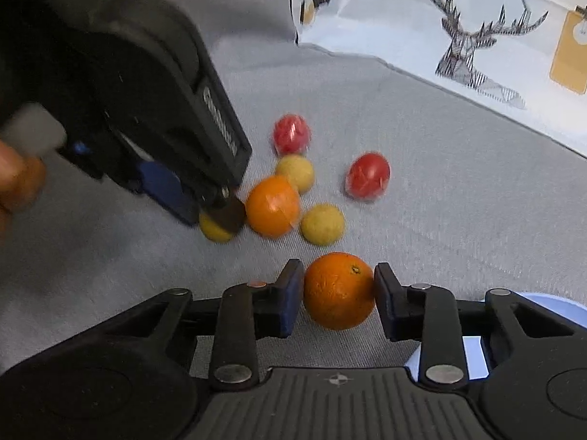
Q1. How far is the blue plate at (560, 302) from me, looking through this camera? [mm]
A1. 184mm

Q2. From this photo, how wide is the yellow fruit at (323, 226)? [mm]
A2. 28mm

